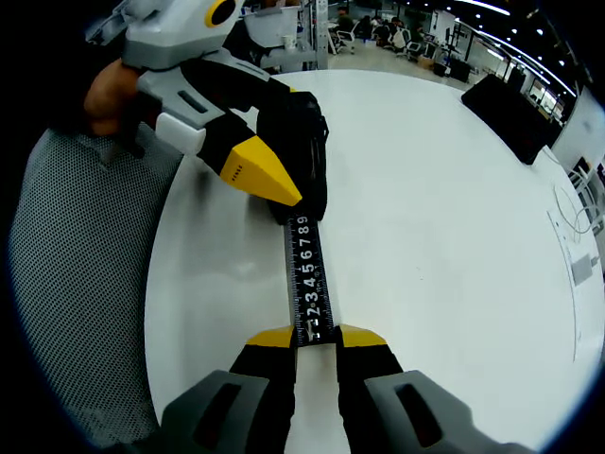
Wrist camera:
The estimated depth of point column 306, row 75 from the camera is 0.342m.
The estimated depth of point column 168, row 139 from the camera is 0.087m.
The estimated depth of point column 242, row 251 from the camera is 0.155m.
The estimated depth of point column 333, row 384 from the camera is 0.105m.
